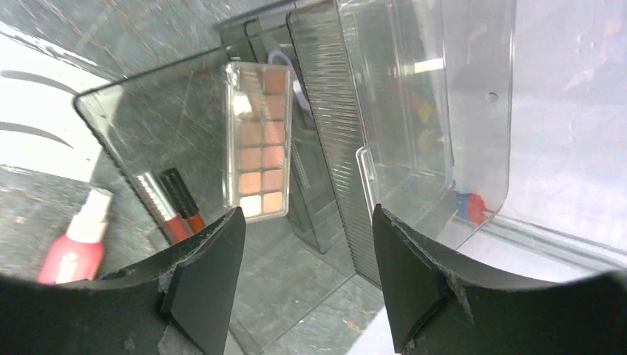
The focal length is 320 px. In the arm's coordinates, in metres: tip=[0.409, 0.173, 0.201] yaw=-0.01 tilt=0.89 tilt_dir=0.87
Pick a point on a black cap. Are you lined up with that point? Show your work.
Black cap: at (183, 203)
Spot straight below the gripper: (185, 157)
Offset right in the image ~ -0.022 m
Offset up in the image ~ -0.022 m
Image right, in the arm's axes = (cos(yaw), sin(yaw)) = (cos(-0.01), sin(-0.01)) = (1.000, -0.010)
Image up, in the arm's axes = (-sin(yaw), cos(yaw)) = (0.010, 1.000)
Move = offset right * image right + offset up * image up = -0.022 * (1.000, -0.010) + (-0.022) * (0.010, 1.000) = (-0.022, -0.022) m
Goal = tip + move = (0.409, 0.173) + (-0.022, -0.022) = (0.387, 0.151) m
Distance to move = sqrt((-0.022)**2 + (-0.022)**2) = 0.031 m
Lined up (within 0.02 m)? 0.031 >= 0.02, so no
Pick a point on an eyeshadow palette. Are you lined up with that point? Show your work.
Eyeshadow palette: at (259, 81)
Spot straight below the gripper: (185, 157)
Offset right in the image ~ 0.042 m
Offset up in the image ~ 0.065 m
Image right, in the arm's axes = (cos(yaw), sin(yaw)) = (cos(-0.01), sin(-0.01)) = (1.000, -0.010)
Image up, in the arm's axes = (-sin(yaw), cos(yaw)) = (0.010, 1.000)
Move = offset right * image right + offset up * image up = 0.042 * (1.000, -0.010) + 0.065 * (0.010, 1.000) = (0.043, 0.065) m
Goal = tip + move = (0.409, 0.173) + (0.043, 0.065) = (0.452, 0.238) m
Distance to move = sqrt(0.043**2 + 0.065**2) = 0.078 m
Lined up (within 0.02 m)? 0.078 >= 0.02, so no
